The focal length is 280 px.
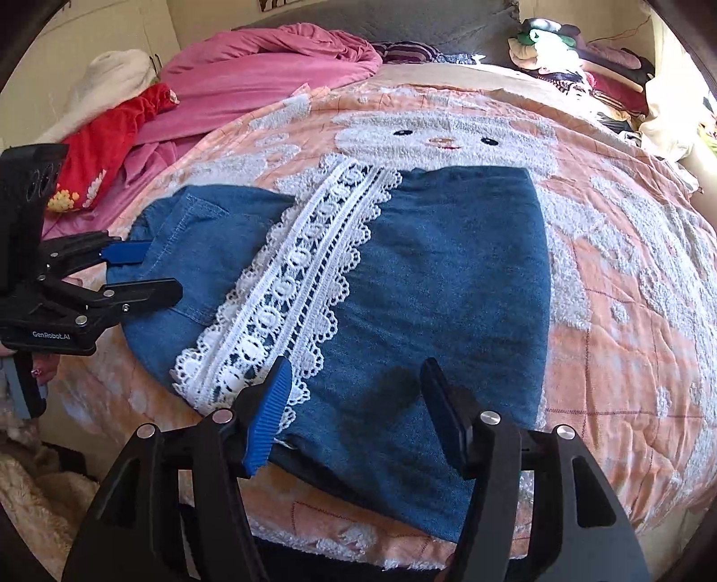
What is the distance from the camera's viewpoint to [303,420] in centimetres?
11.7

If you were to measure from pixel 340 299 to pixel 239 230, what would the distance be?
10.7 cm

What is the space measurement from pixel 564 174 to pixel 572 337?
0.23 m

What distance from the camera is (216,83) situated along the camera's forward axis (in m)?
0.45

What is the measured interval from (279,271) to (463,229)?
108mm

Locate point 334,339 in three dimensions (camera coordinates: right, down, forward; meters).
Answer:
(-0.011, 0.022, 0.135)

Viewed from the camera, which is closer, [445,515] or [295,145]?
[445,515]

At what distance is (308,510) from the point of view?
0.11m

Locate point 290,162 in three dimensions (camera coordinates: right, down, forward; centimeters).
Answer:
(-8.1, -16.5, 30.6)

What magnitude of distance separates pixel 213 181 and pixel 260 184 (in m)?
0.11

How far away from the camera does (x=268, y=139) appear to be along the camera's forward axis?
16.73 inches

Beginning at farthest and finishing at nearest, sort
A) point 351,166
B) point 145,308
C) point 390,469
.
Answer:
point 351,166 > point 145,308 > point 390,469

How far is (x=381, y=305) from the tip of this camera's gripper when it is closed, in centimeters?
3.4

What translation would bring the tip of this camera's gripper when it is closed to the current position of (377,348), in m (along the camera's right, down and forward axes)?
(0.009, -0.011, 0.002)

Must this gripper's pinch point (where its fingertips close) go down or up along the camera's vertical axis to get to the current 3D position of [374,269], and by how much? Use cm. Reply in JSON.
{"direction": "up", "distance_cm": 5.0}

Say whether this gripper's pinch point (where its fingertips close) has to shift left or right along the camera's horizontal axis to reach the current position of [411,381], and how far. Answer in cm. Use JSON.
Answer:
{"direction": "right", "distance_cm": 2.4}

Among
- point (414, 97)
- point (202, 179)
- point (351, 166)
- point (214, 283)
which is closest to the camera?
point (214, 283)

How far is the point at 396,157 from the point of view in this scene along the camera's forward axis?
266mm

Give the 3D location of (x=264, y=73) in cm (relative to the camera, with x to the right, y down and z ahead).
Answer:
(-24.3, -58.9, 52.1)

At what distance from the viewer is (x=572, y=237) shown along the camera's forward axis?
6.29 inches

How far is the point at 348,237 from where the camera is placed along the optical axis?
6.26 inches

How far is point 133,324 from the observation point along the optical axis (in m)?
0.14

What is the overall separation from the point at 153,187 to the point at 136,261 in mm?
347

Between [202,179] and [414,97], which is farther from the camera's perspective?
[414,97]

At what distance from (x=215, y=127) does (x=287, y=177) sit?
438 millimetres

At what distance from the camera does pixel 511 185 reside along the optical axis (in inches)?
6.18

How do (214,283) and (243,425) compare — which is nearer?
(243,425)
